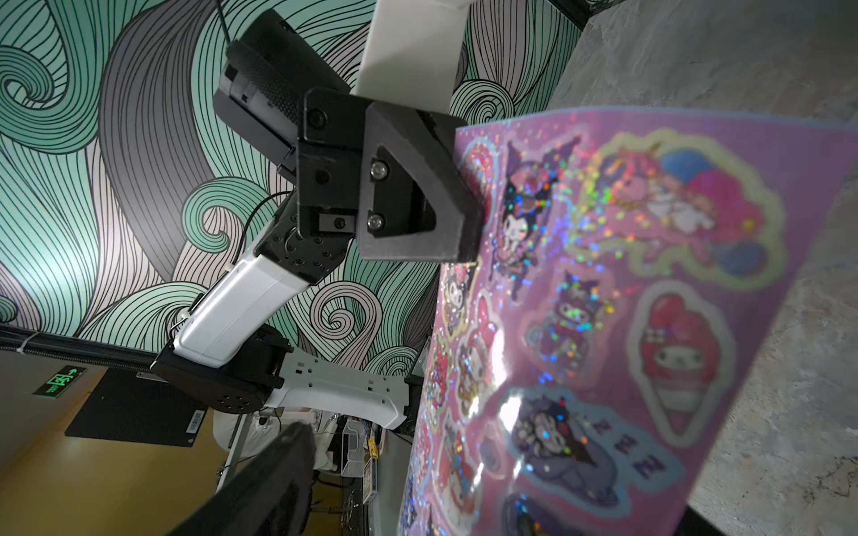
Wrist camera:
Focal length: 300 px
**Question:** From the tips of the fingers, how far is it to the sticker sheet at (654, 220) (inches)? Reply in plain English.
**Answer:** The sticker sheet sits 3.2 inches from the gripper's fingertips.

